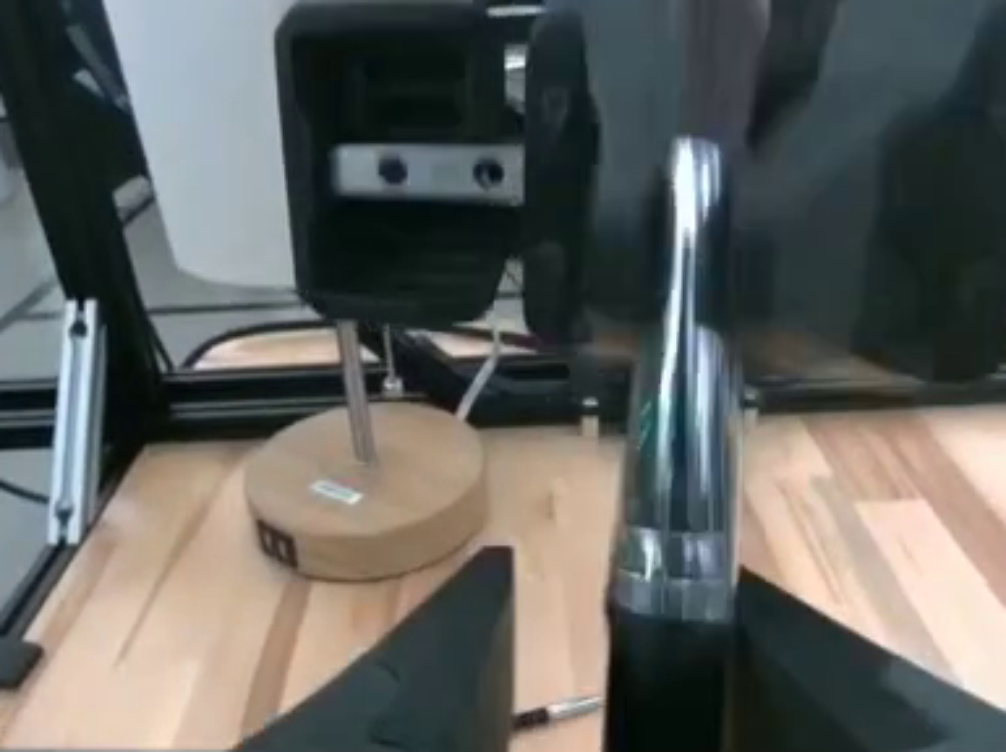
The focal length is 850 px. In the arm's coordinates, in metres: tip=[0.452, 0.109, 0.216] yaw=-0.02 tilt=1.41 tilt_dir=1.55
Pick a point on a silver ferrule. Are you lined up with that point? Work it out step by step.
Silver ferrule: at (675, 539)
Spot straight below the gripper: (600, 573)
Error right in the image: about 0.004 m
Error up in the image: about -0.020 m, ignoring height (the point only appears above the landing spot because of the viewpoint)
Image right, in the arm's axes = (cos(yaw), sin(yaw)) = (cos(-0.02), sin(-0.02)) = (1.000, -0.020)
Image up, in the arm's axes = (-sin(yaw), cos(yaw)) = (0.020, 1.000)
Move = error right * image right + error up * image up = 0.004 * (1.000, -0.020) + (-0.020) * (0.020, 1.000) = (0.004, -0.020) m
Target = tip + move = (0.452, 0.109) + (0.004, -0.020) = (0.456, 0.089) m
Distance to move = sqrt(0.004^2 + (-0.020)^2) = 0.02040 m
Lined up (within 0.02 m)? 0.02040 >= 0.02, so no
